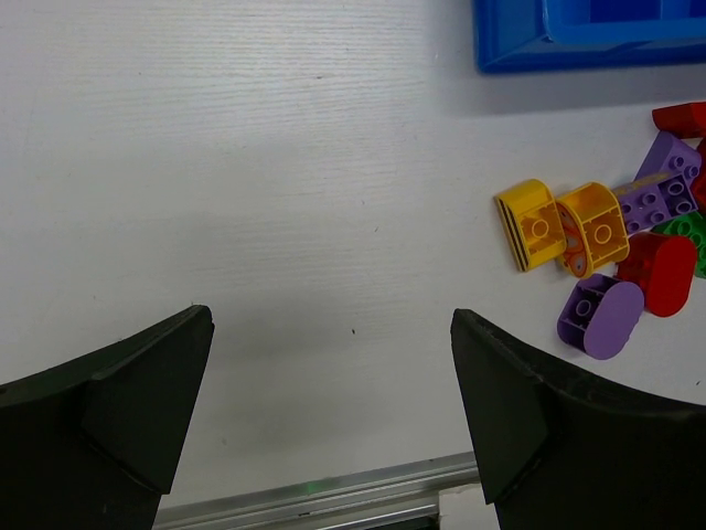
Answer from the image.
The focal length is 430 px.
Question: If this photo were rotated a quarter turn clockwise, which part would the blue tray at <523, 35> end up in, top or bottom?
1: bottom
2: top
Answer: 1

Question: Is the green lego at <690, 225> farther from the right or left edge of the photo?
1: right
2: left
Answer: 2

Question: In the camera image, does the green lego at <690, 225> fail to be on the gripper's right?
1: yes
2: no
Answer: 2

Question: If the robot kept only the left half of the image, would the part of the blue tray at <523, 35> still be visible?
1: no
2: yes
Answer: 1

